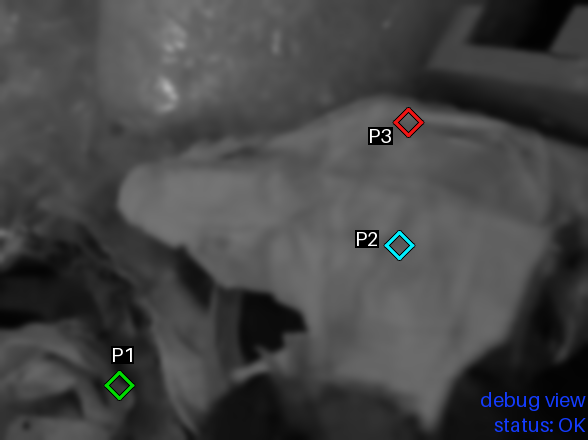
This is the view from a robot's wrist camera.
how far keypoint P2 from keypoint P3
Roughly 1.9 cm in a straight line.
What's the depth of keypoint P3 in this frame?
It's roughly 11.7 cm from the lens.
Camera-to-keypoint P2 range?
I'd estimate 10.6 cm.
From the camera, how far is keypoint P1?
15.2 cm.
